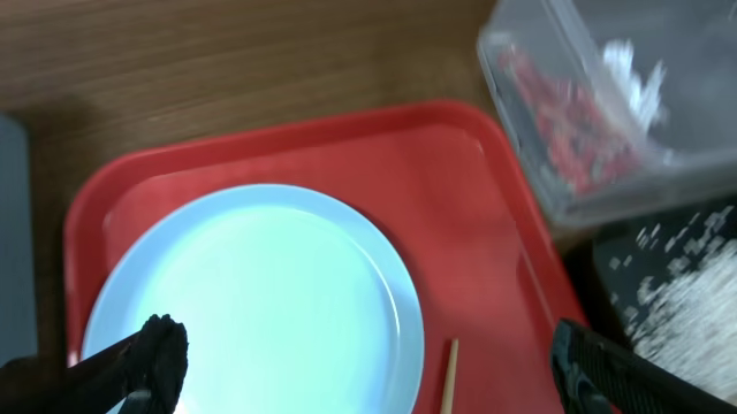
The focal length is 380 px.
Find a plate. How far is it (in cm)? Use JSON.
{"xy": [255, 300], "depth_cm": 22.7}
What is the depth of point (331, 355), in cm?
22.5
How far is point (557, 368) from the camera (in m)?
0.093
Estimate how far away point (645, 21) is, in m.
0.357
